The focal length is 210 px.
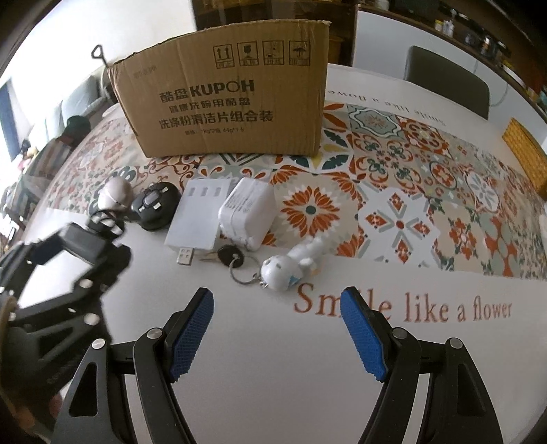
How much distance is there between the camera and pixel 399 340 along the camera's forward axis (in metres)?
0.062

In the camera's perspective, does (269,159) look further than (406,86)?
No

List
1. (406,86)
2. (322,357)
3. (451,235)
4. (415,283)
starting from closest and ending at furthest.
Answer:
(322,357) < (415,283) < (451,235) < (406,86)

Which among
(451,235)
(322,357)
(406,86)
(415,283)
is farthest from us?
(406,86)

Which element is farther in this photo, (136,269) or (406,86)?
(406,86)

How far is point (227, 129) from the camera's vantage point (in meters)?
0.211

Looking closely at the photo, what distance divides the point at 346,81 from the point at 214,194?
41.7cm

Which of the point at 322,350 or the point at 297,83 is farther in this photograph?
the point at 297,83

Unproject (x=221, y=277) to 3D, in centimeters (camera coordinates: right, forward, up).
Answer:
(-4.2, 16.6, -4.5)

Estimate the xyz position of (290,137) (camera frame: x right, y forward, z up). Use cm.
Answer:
(1.7, 21.1, 8.9)

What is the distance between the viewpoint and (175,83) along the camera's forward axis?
0.161 metres

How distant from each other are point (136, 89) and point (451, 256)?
1.222ft

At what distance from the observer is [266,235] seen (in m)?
0.185

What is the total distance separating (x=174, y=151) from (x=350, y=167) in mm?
216

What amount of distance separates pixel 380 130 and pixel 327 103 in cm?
10.4

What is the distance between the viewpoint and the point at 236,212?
144 millimetres

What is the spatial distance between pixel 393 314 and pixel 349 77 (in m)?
0.508

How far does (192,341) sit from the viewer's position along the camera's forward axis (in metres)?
0.077

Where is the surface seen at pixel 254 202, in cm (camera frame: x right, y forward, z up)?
(-1.3, 14.8, 1.3)

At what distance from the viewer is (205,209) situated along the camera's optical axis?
0.183 meters

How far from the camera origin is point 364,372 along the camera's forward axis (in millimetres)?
118

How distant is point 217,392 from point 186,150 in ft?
0.843

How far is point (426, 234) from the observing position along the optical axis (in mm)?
175
